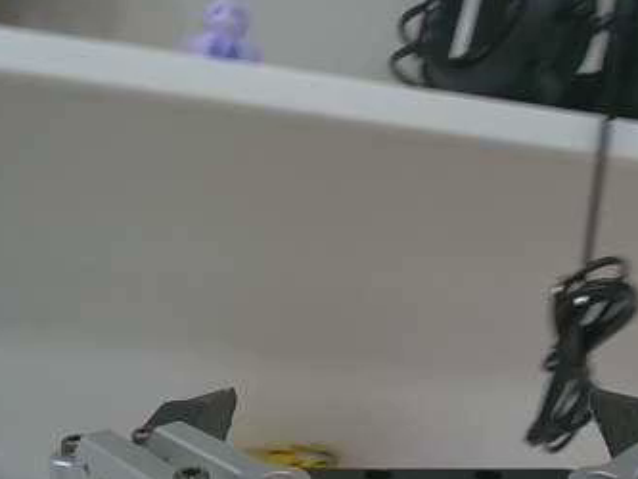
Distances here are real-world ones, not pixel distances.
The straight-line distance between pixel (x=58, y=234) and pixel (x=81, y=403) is 5 inches.
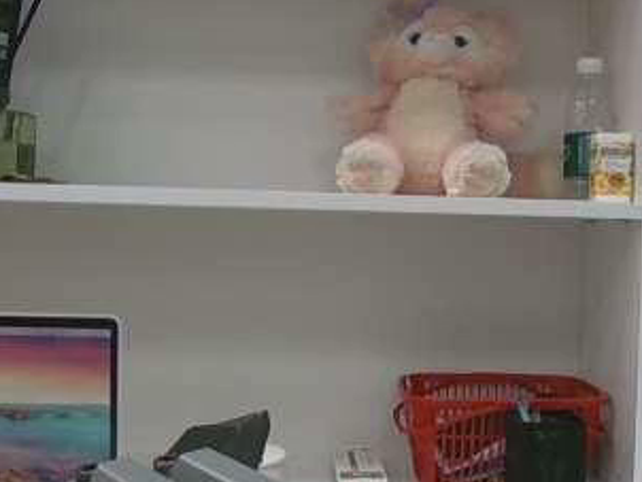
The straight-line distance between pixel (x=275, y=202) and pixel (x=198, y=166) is 12 inches.
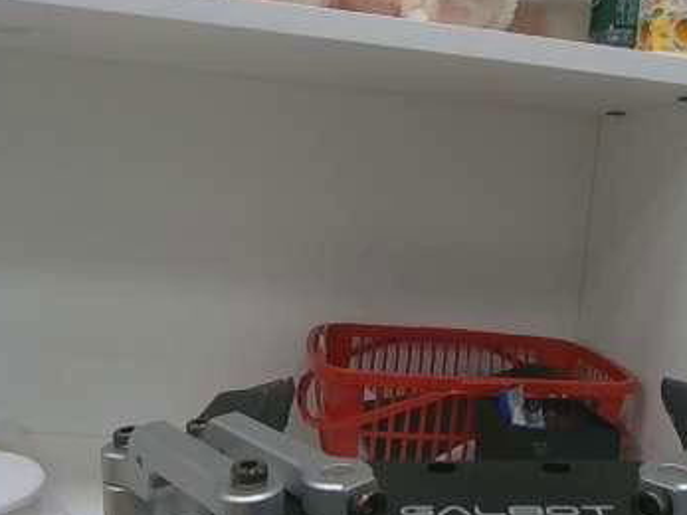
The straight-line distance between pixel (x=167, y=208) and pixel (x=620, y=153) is 16 inches.
